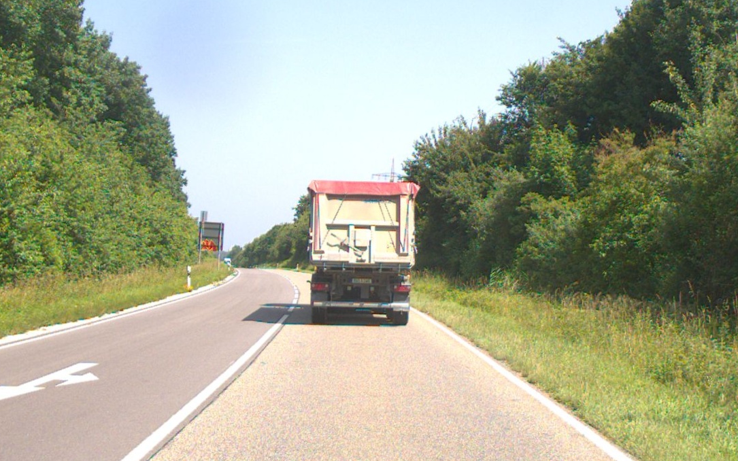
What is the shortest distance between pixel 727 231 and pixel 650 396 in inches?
486

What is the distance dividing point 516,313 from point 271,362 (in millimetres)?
15708

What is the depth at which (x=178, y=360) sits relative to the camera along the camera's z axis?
16.7 meters

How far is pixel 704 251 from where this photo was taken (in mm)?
24113

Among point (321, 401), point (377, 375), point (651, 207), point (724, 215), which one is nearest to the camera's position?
point (321, 401)

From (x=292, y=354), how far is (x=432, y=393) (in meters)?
5.40

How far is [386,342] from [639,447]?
12664 mm

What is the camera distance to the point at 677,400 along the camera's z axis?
1244 centimetres

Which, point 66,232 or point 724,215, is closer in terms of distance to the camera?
point 724,215

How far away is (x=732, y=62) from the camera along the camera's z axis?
4258cm

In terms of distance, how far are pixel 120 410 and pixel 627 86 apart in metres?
39.8

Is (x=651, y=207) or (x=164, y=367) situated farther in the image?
(x=651, y=207)

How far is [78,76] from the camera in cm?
7613

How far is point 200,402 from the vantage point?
38.9 ft

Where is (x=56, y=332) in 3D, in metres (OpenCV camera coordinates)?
(-6.17, 1.93, 21.69)

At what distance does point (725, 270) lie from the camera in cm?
2194

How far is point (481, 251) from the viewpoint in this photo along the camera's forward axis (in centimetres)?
5150

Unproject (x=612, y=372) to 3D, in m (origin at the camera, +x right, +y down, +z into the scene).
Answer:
(3.48, 1.93, 15.62)

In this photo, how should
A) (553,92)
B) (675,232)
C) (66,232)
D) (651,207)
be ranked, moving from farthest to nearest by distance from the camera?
(553,92), (66,232), (651,207), (675,232)

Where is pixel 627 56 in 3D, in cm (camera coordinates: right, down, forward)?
(1194, -767, 5078)

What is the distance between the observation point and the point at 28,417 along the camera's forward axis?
10.5m

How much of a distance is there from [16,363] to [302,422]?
254 inches

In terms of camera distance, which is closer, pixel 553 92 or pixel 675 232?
pixel 675 232
